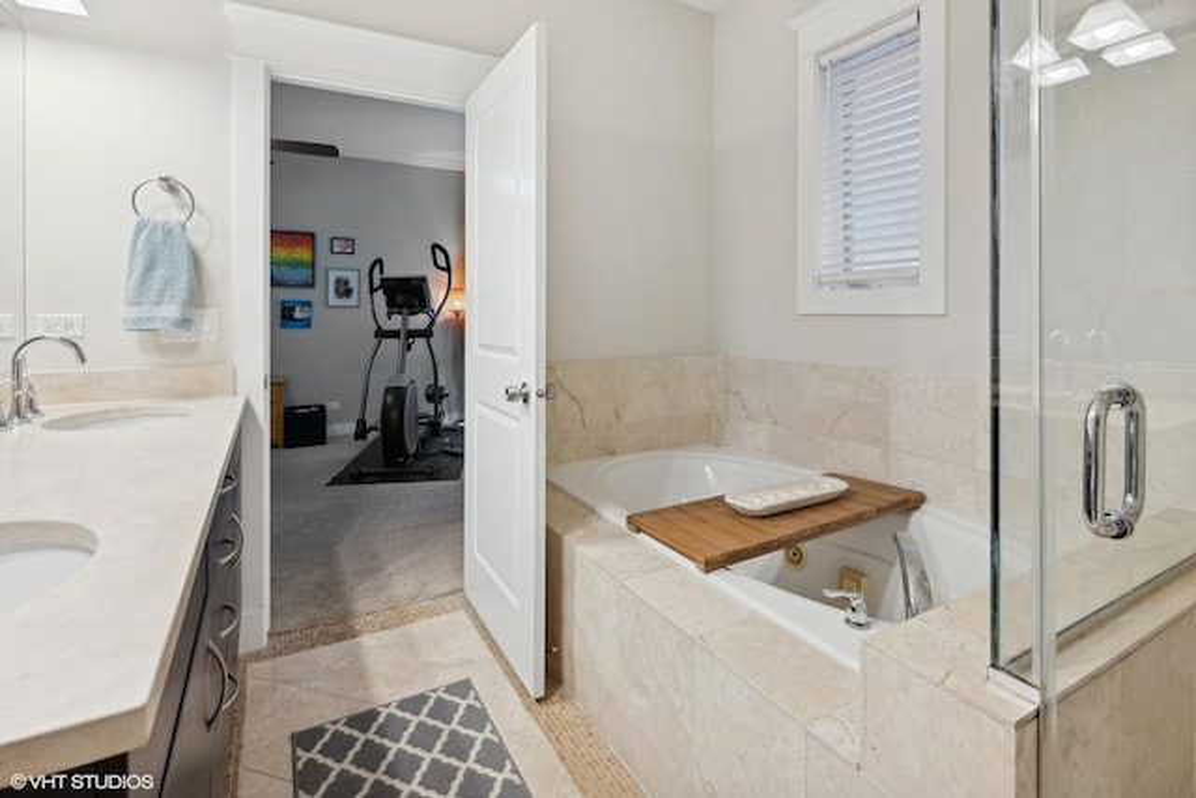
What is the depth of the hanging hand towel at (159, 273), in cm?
199.0
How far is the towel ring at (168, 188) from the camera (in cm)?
205.3
